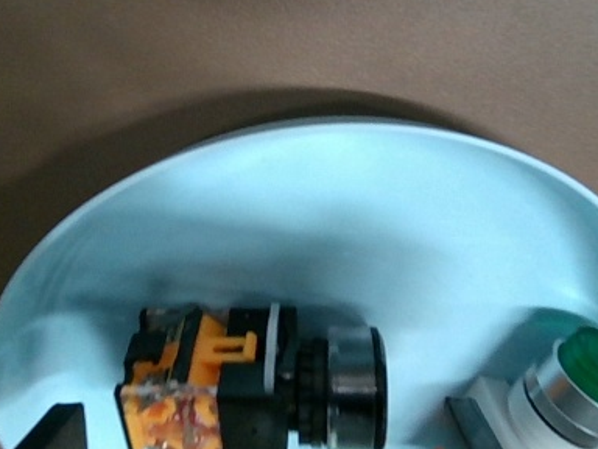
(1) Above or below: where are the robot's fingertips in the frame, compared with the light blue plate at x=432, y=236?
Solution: below
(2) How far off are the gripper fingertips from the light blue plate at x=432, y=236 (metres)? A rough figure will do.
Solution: ~0.07m
